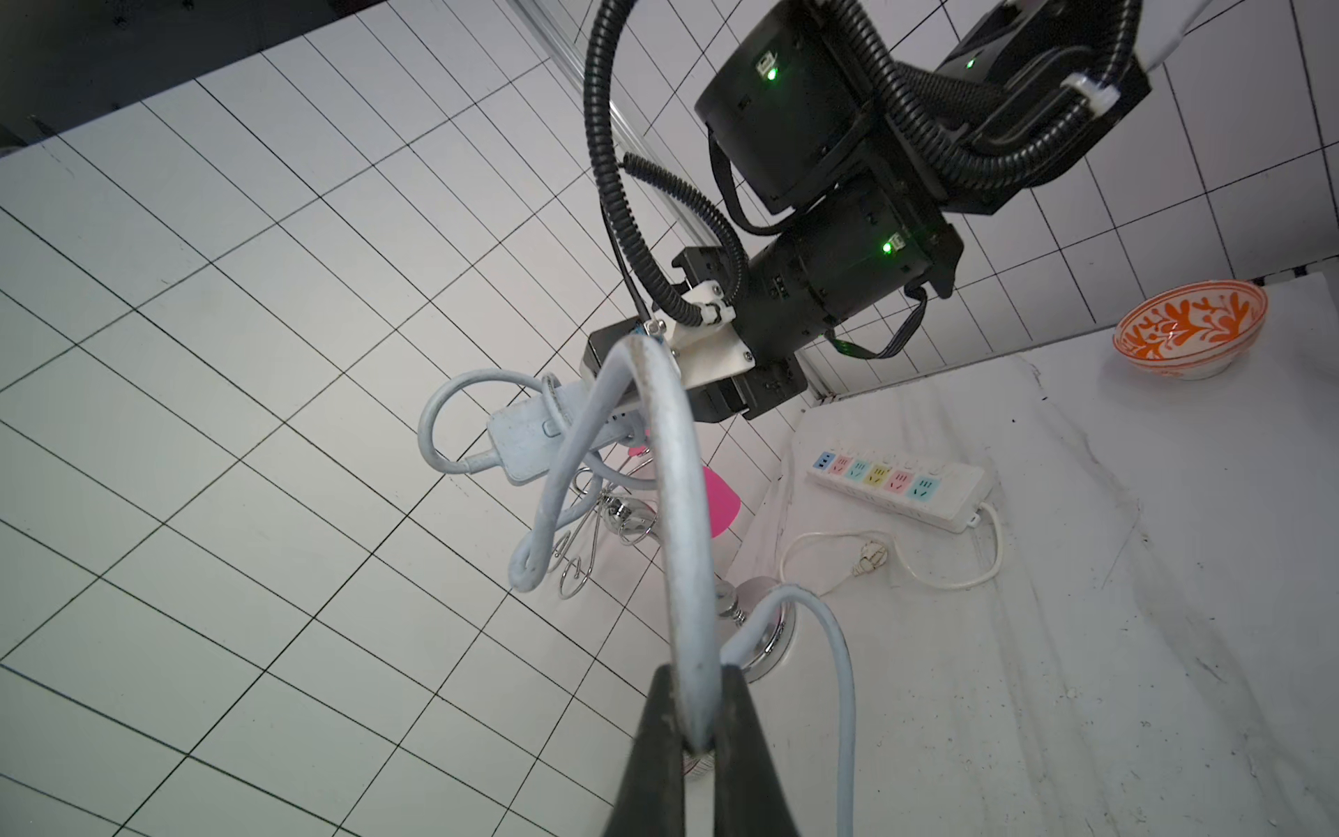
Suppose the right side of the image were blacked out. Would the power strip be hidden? Yes
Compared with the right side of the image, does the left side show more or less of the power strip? Less
